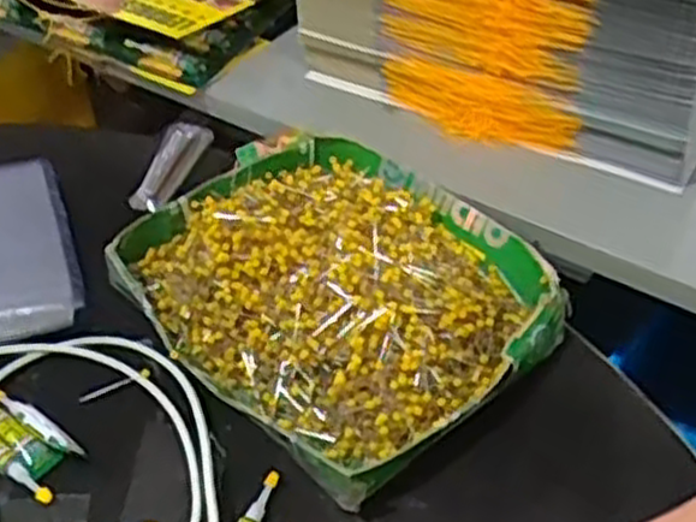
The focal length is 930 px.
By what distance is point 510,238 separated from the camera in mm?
621

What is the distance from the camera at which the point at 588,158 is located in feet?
2.385

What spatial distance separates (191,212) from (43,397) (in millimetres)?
165

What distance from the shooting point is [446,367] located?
56.1 cm

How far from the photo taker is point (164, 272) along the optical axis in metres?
0.630

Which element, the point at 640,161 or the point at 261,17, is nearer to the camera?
the point at 640,161

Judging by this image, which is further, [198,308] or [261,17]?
[261,17]

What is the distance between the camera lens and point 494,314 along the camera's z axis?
58.3cm

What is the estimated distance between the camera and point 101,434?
1.843 feet

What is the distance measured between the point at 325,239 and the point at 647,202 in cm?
25.9

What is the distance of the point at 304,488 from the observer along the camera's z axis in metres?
0.523

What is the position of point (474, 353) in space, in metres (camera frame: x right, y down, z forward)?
(0.078, 0.057, 0.570)

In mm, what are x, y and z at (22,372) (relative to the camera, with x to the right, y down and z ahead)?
(-209, 71, 595)

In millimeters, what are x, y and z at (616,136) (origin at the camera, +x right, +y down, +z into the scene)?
(204, -95, 704)

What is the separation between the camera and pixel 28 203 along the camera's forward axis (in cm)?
67.8

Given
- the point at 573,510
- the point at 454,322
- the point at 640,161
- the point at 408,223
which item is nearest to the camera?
the point at 573,510

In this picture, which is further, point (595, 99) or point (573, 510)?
point (595, 99)

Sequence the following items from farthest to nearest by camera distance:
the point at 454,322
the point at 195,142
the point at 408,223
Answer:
the point at 195,142, the point at 408,223, the point at 454,322

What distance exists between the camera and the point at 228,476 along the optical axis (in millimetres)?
535

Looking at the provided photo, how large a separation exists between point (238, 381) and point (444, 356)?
0.416 feet

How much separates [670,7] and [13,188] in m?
0.486

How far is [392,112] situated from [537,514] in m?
0.392

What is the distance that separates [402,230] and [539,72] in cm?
18.2
